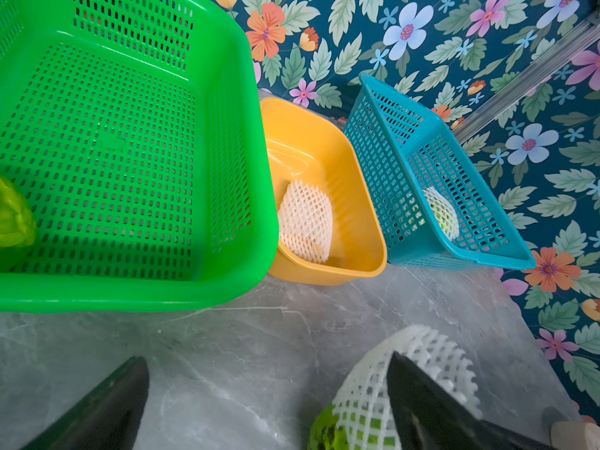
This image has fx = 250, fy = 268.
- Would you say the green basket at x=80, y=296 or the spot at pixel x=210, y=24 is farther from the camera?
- the spot at pixel x=210, y=24
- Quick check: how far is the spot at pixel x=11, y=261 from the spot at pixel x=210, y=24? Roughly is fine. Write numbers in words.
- thirty-three centimetres
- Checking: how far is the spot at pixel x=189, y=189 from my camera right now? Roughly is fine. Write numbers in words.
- twenty-seven centimetres
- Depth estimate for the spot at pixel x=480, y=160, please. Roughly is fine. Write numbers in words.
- seventy-three centimetres
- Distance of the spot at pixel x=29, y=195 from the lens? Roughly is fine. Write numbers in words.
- nineteen centimetres
